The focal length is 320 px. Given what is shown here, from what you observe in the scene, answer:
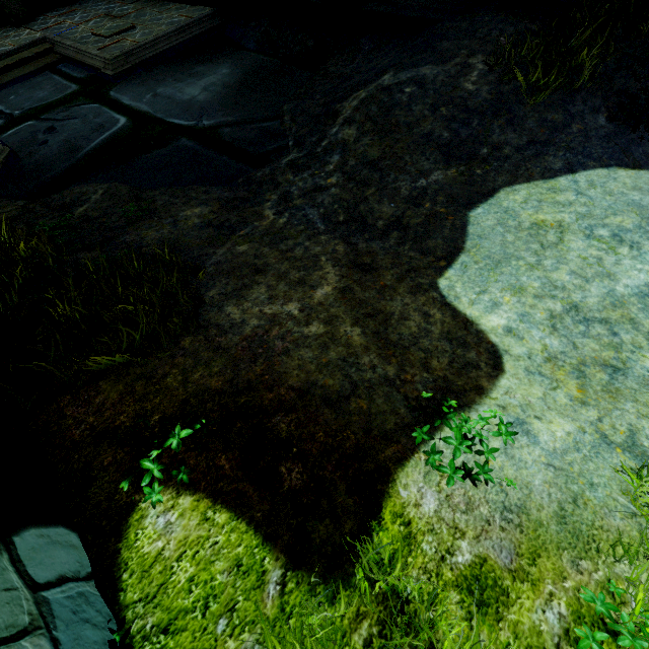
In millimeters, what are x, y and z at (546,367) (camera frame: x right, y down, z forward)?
(1648, 321, 2414)

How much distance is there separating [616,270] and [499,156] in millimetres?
1850

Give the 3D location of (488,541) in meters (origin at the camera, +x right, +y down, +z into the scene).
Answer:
(0.84, 1.11, 1.66)

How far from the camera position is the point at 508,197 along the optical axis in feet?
11.6

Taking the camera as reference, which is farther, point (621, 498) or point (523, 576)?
point (621, 498)

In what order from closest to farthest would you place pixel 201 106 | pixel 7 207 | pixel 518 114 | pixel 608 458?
pixel 608 458 → pixel 518 114 → pixel 7 207 → pixel 201 106

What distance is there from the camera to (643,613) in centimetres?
138

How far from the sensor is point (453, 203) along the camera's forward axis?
144 inches

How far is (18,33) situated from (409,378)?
1381cm

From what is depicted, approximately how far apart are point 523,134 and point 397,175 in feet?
5.10

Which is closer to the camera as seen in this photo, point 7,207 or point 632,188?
point 632,188

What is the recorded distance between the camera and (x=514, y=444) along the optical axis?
2.01 metres

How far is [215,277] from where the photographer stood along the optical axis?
3.33m

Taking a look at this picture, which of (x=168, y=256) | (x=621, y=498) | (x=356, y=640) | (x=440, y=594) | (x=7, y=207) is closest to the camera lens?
(x=356, y=640)

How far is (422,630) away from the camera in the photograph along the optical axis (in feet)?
4.63

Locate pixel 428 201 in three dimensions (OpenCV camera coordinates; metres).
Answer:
(1.19, -1.41, 3.72)

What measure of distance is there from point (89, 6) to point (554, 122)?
13.3m

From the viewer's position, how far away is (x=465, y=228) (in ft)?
11.1

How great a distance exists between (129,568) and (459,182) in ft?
14.4

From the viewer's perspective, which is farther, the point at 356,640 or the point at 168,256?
the point at 168,256

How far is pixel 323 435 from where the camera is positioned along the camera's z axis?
2084mm

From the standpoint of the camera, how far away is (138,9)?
29.0 ft

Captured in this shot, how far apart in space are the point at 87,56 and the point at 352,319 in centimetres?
951
